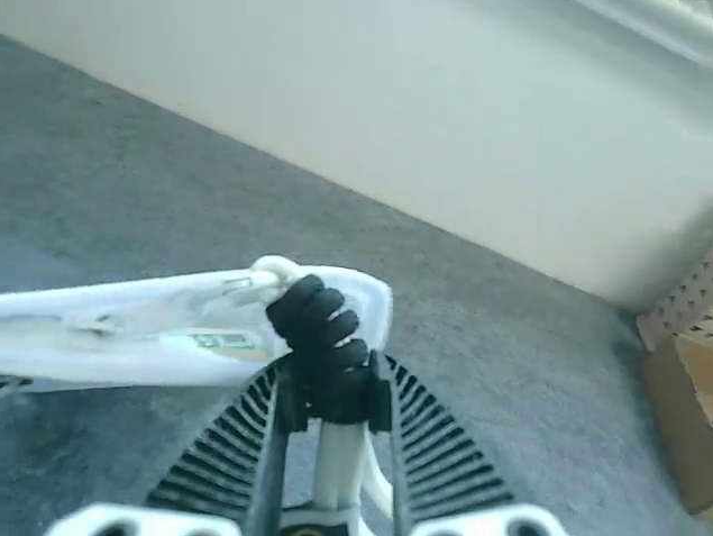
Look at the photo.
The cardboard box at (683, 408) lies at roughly 44.1 centimetres from the camera.
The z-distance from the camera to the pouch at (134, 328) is 15.3 centimetres.
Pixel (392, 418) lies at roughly 10.0 centimetres from the camera.
